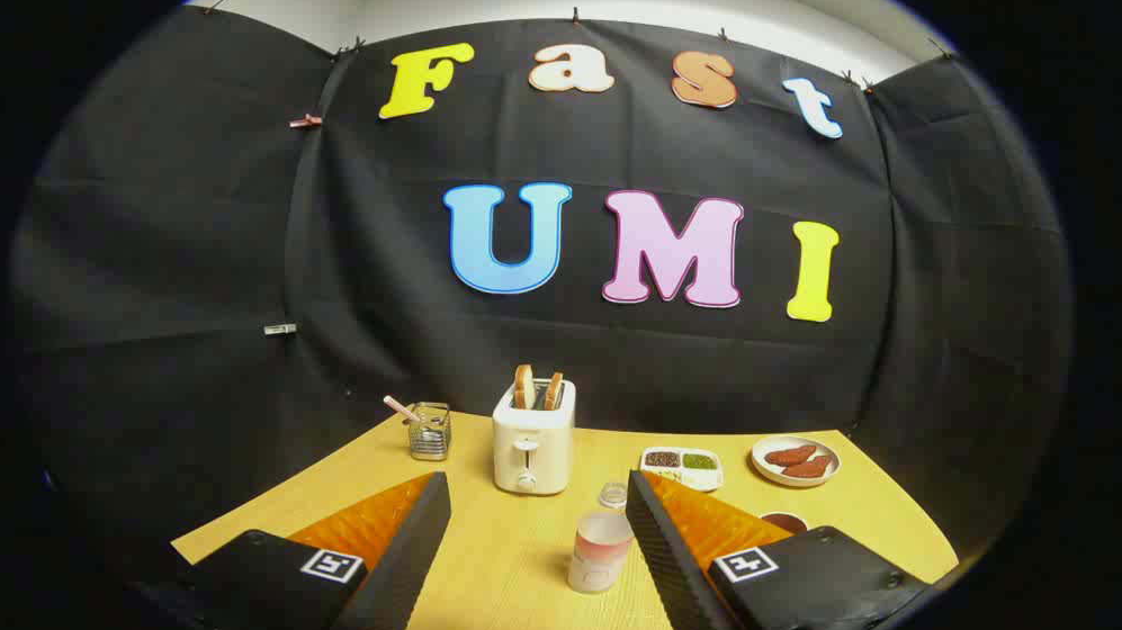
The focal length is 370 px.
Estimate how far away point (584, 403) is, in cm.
88.2
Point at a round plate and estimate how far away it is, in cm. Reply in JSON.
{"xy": [796, 460], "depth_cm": 56.1}
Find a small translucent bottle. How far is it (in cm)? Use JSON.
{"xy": [613, 495], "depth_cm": 30.2}
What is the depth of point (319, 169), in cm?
85.1
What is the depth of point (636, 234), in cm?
82.0
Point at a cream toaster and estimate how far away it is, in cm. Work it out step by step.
Pixel: (532, 435)
Opposite edges: (493, 437), (572, 437)
Apparent size = 572 - 493 = 79 px
True size: about 11.7 cm
Depth = focal length * true size / apparent size = 370 * 11.7 / 79 = 54.8 cm
